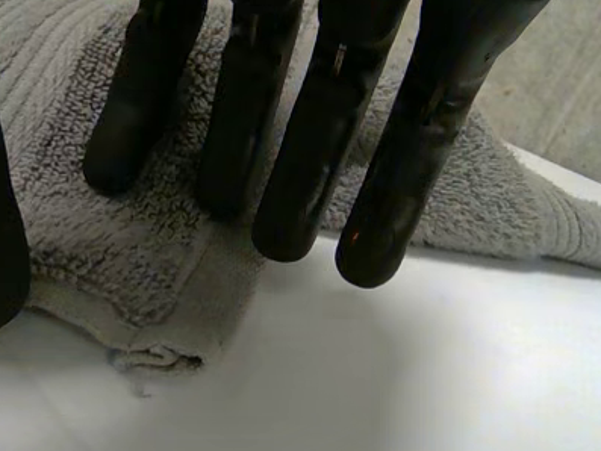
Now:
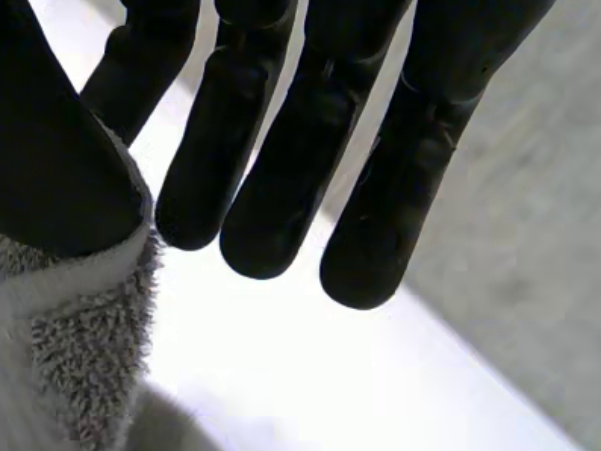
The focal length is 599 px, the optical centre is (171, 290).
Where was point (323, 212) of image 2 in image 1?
[545, 158]
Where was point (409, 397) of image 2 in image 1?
out of view
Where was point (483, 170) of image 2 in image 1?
out of view
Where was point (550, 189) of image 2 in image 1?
out of view
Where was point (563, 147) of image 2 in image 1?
out of view
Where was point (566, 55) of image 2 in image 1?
out of view
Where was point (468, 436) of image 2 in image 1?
out of view
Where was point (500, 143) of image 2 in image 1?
out of view
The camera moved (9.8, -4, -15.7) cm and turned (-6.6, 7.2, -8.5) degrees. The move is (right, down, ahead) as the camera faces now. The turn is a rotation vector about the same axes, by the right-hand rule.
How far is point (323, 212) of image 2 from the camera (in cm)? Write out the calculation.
Same point in image 1: (545, 158)
Lens distortion: small
Without the rotation = (545, 158) rotated by (6.6, -7.2, 8.5) degrees = (475, 145)
Shift in x = 475 - 323 = 152 px
Pixels from centre = 475 - 171 = 304 px
Depth = (focal length * move right - pixels from centre * move ahead) / shift = (599 * 9.8 - 304 * (-15.7)) / 152 = (5870.2 - (-4772.8)) / 152 = 10643 / 152 = 70.0 cm
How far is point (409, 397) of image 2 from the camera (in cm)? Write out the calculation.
Same point in image 1: out of view, so can't triangulate
Estimated depth ~ 47.5 cm
